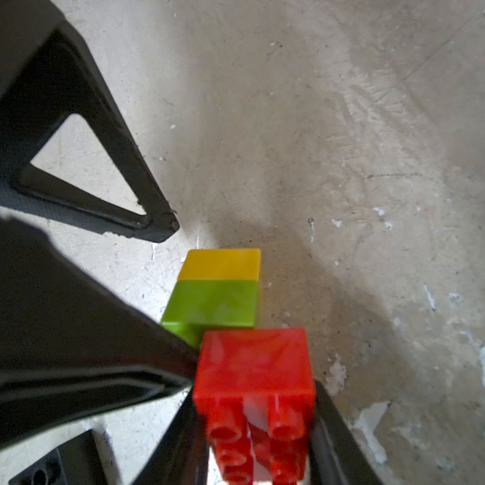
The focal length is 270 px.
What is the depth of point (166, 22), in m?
0.189
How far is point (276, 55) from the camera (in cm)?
16.2
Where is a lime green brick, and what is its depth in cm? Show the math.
Position in the image: (206, 305)
Edges: (164, 313), (256, 314)
Span in pixels = sqrt((256 - 164)^2 + (314 - 313)^2) = 92 px
True span: about 3.1 cm
Distance = focal length * true span / span in pixels = 270 * 3.1 / 92 = 9.1 cm
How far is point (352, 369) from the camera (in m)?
0.120
